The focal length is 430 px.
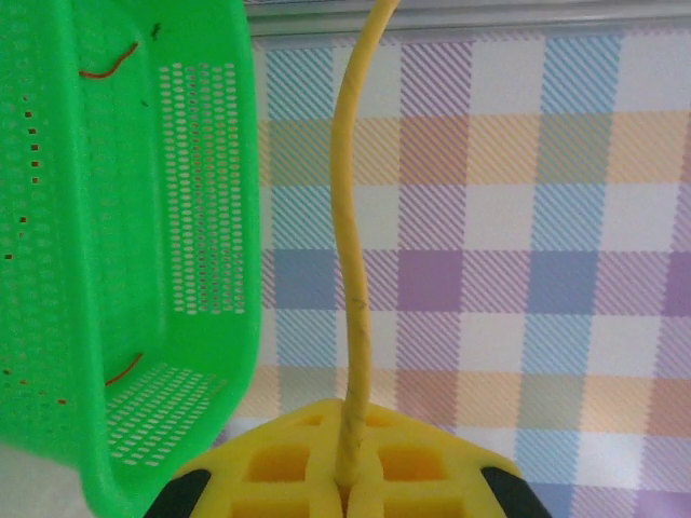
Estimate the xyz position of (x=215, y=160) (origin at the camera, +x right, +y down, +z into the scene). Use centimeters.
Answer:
(-12.2, -9.9, 41.7)

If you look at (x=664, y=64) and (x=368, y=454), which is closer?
(x=368, y=454)

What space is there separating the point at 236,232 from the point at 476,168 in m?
0.324

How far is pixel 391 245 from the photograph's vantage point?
587 mm

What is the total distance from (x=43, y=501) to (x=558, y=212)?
603 mm

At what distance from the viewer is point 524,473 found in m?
0.630

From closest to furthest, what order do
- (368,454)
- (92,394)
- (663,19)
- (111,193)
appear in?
(368,454) → (92,394) → (111,193) → (663,19)

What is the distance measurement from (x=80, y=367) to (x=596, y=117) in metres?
0.600

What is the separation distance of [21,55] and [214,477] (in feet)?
0.660

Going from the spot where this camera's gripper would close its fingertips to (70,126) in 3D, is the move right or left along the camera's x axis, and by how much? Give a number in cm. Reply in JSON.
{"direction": "left", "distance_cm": 11.1}

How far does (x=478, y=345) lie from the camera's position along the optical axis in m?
0.600

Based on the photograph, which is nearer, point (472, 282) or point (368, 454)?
point (368, 454)

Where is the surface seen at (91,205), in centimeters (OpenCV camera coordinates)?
(-19.0, -4.2, 32.3)

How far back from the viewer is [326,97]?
1.826 ft

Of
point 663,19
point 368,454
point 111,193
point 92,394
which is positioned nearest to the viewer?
point 368,454

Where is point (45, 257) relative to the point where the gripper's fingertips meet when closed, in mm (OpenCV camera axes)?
(-132, -37, 94)

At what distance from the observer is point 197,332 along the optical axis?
430mm

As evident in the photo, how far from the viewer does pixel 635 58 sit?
50.9 cm

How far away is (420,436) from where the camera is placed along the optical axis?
2.83 inches

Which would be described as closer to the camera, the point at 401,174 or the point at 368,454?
the point at 368,454

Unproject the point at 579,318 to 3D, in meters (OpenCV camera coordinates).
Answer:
(0.329, 0.080, 0.577)

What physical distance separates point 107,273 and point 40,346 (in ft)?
0.501

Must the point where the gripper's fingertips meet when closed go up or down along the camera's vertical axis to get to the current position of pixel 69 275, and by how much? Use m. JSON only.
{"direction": "up", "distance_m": 0.029}

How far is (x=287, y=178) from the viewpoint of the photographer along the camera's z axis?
58.1cm

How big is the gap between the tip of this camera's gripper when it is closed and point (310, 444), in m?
0.023

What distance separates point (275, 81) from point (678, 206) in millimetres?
544

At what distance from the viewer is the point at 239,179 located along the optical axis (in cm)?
42.1
